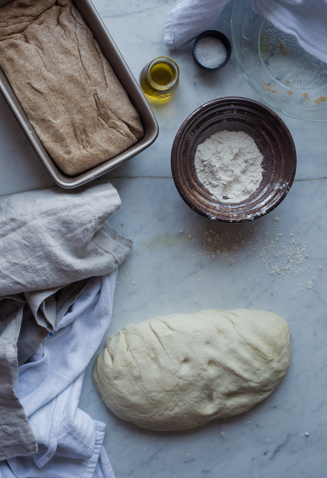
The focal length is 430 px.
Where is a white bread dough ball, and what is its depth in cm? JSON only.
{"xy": [192, 367], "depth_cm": 48.9}
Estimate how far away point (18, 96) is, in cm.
47.1
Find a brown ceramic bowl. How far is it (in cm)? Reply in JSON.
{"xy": [265, 143], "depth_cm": 51.5}
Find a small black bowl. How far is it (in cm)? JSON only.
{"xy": [222, 39], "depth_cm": 51.9}
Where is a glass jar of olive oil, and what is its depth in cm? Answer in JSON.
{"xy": [159, 78], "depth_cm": 52.3}
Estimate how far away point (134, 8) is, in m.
0.533
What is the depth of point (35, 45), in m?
0.471
